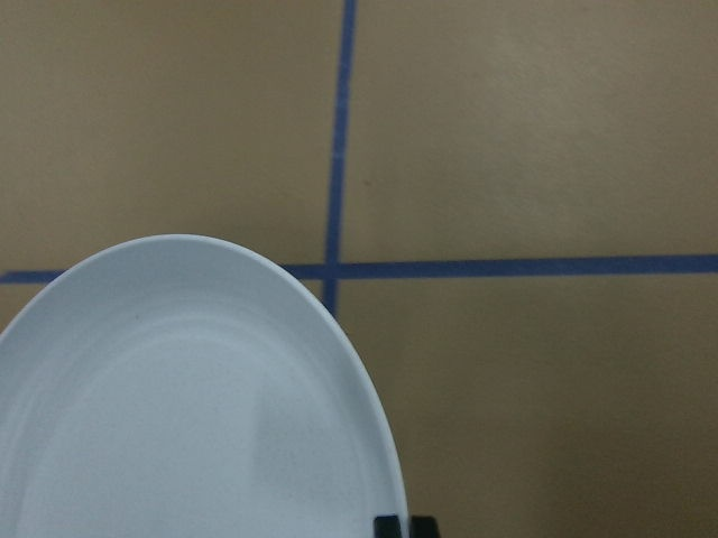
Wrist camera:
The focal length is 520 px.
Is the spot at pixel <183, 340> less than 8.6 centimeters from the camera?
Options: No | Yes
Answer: No
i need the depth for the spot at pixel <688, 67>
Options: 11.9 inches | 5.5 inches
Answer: 11.9 inches
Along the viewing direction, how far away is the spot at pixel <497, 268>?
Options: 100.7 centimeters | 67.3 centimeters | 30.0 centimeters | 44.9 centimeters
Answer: 30.0 centimeters
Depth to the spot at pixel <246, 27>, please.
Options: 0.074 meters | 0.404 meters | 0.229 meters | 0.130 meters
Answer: 0.404 meters
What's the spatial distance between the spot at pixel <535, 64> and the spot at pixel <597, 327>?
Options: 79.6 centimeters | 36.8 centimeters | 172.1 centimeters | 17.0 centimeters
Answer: 17.0 centimeters
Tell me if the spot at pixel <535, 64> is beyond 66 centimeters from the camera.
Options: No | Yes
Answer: No
